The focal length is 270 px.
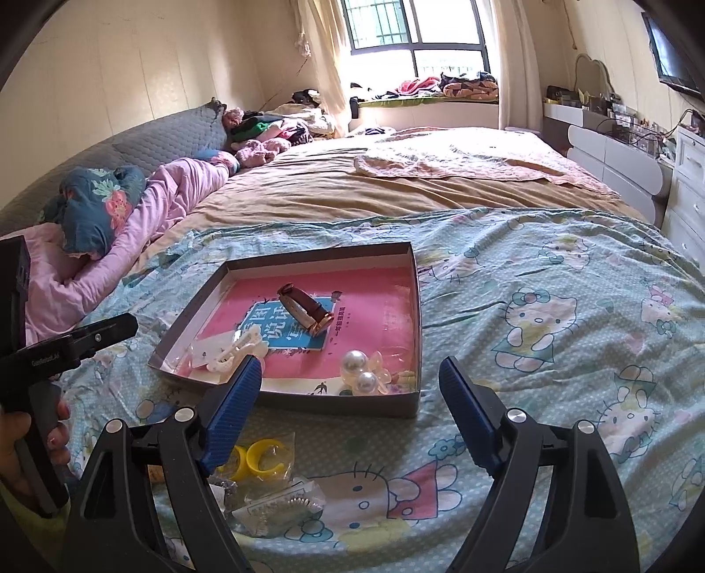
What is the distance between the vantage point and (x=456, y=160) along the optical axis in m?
0.751

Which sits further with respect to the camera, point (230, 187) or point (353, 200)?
point (230, 187)

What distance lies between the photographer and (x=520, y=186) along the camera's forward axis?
0.538 m

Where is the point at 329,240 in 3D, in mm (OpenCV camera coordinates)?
(-36, -89, 479)

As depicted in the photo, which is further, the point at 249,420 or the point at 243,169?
the point at 243,169

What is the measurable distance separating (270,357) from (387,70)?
3.424 m

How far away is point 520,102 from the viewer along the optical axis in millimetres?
1689

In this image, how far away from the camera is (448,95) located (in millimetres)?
2017

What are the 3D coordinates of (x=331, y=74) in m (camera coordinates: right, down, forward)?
(-0.176, -2.052, 1.968)

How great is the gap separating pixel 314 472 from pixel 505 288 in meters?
0.274

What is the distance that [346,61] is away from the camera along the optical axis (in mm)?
2039

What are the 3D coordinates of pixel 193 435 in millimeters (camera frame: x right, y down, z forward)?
(-51, 47, 67)

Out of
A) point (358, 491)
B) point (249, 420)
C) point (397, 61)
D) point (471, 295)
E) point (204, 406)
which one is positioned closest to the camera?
point (204, 406)

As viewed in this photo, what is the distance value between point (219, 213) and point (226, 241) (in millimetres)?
278

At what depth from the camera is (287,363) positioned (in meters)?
0.271

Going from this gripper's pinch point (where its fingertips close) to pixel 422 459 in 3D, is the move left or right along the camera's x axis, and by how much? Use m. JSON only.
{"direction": "right", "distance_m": 0.055}

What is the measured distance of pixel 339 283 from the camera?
371 millimetres

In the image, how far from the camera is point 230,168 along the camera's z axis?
4.255ft

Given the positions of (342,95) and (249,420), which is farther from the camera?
(342,95)

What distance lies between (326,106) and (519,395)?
2692 mm

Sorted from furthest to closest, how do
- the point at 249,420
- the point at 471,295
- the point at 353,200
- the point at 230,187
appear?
the point at 230,187 > the point at 353,200 > the point at 471,295 > the point at 249,420

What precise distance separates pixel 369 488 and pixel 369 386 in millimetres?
84

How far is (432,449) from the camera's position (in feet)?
0.582

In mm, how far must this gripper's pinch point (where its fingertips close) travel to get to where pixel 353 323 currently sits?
172

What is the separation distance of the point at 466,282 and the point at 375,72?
3.301 meters

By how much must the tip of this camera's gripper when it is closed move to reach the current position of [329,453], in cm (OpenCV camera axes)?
(-1.8, 9.8, 6.4)

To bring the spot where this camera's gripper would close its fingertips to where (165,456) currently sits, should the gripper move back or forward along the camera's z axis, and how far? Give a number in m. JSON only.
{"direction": "back", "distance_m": 0.077}
